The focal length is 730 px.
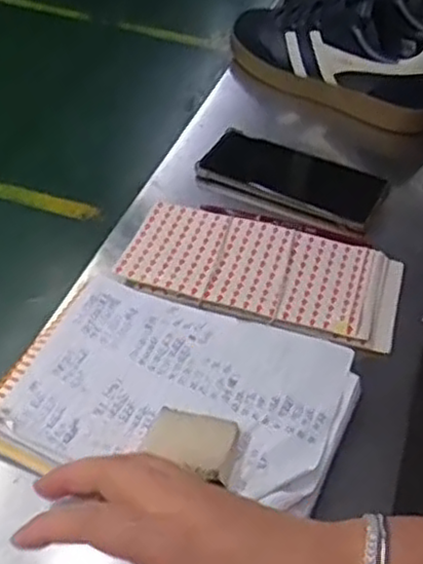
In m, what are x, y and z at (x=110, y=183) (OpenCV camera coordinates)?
(-0.096, -0.094, 0.703)

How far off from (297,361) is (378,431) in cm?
7.2

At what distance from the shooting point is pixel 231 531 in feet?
1.00

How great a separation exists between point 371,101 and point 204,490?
504 millimetres

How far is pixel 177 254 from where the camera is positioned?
1.890 ft

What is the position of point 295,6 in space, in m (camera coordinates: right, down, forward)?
(0.087, -0.285, 0.766)

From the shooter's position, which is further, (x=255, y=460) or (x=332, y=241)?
(x=332, y=241)

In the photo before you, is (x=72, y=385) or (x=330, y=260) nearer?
(x=72, y=385)

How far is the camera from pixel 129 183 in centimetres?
68.4

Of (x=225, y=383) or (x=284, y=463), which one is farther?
(x=225, y=383)

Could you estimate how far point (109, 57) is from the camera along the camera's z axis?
0.88 meters

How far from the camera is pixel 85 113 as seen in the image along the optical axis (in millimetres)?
813

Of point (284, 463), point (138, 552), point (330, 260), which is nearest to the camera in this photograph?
point (138, 552)

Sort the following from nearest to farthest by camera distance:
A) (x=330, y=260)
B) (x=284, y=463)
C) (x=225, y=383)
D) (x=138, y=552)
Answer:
(x=138, y=552), (x=284, y=463), (x=225, y=383), (x=330, y=260)

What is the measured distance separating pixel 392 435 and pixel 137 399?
17.2 centimetres

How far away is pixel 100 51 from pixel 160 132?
7.53 inches

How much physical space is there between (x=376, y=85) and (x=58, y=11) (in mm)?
423

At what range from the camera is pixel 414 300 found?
55.8 centimetres

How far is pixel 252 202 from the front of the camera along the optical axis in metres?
0.65

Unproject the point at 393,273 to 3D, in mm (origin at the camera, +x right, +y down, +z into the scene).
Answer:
(144, -6, 579)

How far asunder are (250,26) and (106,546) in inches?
25.04

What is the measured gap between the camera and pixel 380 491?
18.65 inches

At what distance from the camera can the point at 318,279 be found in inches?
22.26
